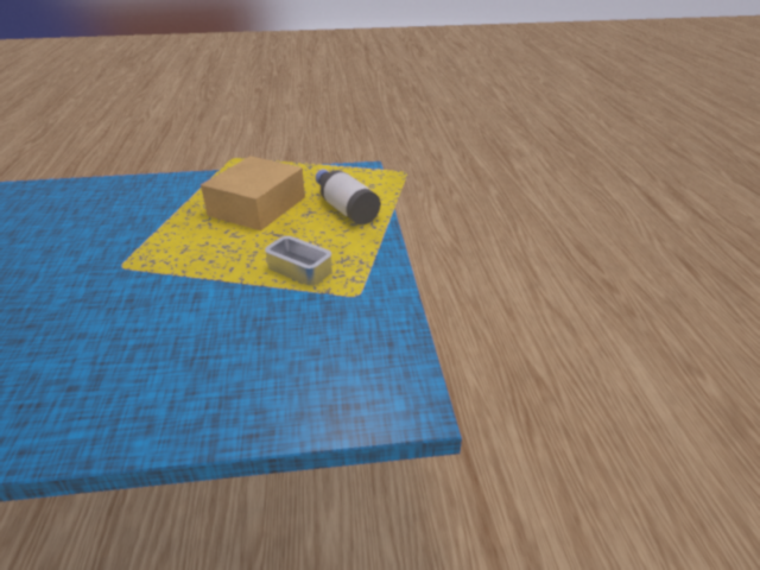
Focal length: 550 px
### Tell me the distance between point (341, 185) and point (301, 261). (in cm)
17.4

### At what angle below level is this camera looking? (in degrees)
36

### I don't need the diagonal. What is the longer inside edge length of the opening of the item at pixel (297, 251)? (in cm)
8.2

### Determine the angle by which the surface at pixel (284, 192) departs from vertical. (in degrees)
0

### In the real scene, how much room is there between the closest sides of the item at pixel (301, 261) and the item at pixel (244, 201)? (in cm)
8.5

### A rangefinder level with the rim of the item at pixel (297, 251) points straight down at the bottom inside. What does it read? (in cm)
2.4

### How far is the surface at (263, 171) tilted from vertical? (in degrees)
90

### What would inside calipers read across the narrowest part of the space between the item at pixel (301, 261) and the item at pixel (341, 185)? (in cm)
11.0

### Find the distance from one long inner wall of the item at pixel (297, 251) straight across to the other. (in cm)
4.0

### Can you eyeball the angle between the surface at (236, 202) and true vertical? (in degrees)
0

